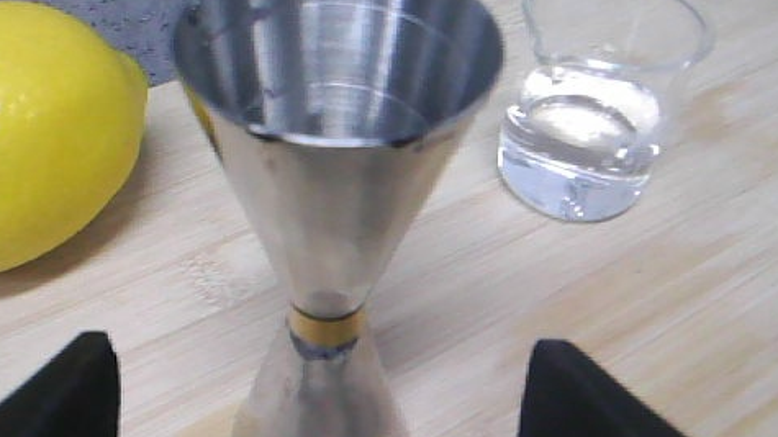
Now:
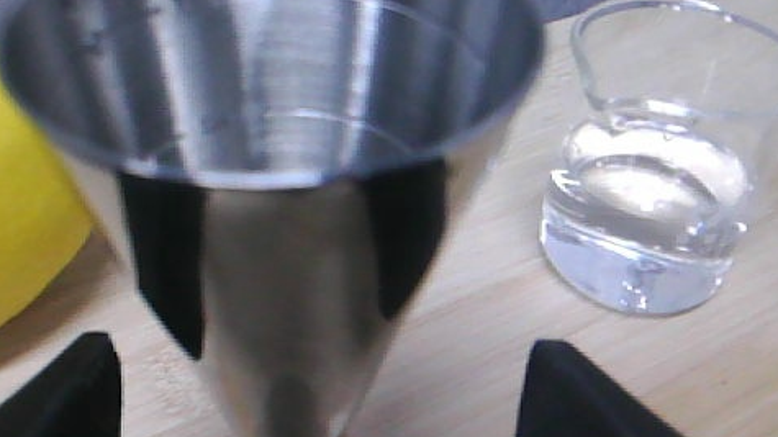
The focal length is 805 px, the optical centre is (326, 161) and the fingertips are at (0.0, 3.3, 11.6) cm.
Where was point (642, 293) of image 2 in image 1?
[577, 204]
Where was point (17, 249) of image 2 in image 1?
[88, 178]
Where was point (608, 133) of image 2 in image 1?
[551, 81]
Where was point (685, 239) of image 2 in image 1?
[610, 162]
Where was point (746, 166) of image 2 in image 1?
[660, 103]
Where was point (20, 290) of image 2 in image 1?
[87, 209]
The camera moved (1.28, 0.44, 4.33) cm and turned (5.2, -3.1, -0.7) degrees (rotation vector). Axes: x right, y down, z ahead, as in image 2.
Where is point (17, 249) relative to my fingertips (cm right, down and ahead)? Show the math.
In image 1: (88, 178)
Lens distortion: small
Corrected for the turn = (88, 178) rotated by (-5.2, 3.1, 0.7) degrees = (133, 248)
Disparity in x = 133 − 17 = 116 px
Pixels from centre = 133 − 326 = -193 px
Depth = (focal length × move right − pixels from centre × move ahead) / disparity = (805 × 1.28 − (-193) × 4.33) / 116 = (1030.4 − (-835.69)) / 116 = 1866.09 / 116 = 16.1 cm
Right of the camera = (x − centre x) × depth / focal length = (17 − 326) × 16.1 / 805 = -6.2 cm
Down from the camera = (y − centre y) × depth / focal length = (249 − 161) × 16.1 / 805 = 1.8 cm
Offset = (right, down, depth) − fingertips = (-6.2, 1.8, 16.1) − (0.0, 3.3, 11.6) = (-6.2, -1.5, 4.5) cm
Between the fingers? no
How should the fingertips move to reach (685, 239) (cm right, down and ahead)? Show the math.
In image 1: (610, 162)
Lens distortion: small
Corrected for the turn = (610, 162) rotated by (-5.2, 3.1, 0.7) degrees = (661, 240)
Disparity in x = 661 − 685 = -24 px
Pixels from centre = 661 − 326 = 335 px
Depth = (focal length × move right − pixels from centre × move ahead) / disparity = (805 × 1.28 − 335 × 4.33) / (-24) = (1030.4 − 1450.55) / (-24) = -420.15 / (-24) = 17.5 cm
Right of the camera = (x − centre x) × depth / focal length = (685 − 326) × 17.5 / 805 = 7.8 cm
Down from the camera = (y − centre y) × depth / focal length = (239 − 161) × 17.5 / 805 = 1.7 cm
Offset = (right, down, depth) − fingertips = (7.8, 1.7, 17.5) − (0.0, 3.3, 11.6) = (7.8, -1.6, 5.9) cm
Between the fingers? no
